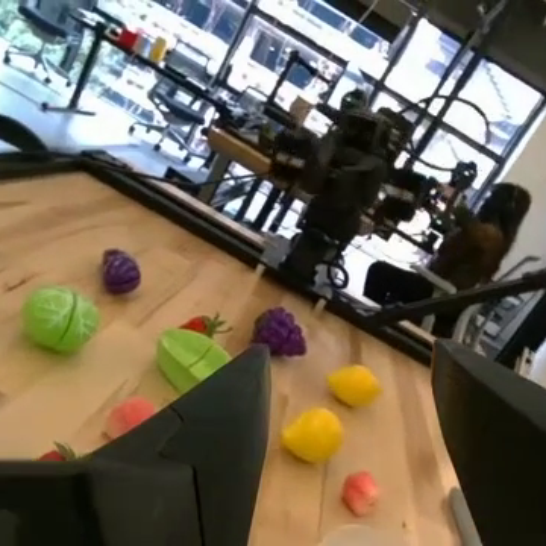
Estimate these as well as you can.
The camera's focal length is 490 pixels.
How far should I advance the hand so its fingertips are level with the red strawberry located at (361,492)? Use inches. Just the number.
7.9
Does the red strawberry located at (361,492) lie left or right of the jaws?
right
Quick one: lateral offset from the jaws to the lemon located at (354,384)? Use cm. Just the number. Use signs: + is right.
4.1
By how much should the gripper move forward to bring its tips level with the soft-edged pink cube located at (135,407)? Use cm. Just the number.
17.5
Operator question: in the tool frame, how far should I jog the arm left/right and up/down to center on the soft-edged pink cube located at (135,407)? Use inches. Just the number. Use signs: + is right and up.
-4.8, -5.3
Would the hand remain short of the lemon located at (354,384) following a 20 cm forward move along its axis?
Yep.
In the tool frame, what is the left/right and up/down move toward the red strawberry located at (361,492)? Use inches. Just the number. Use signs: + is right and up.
1.3, -9.0
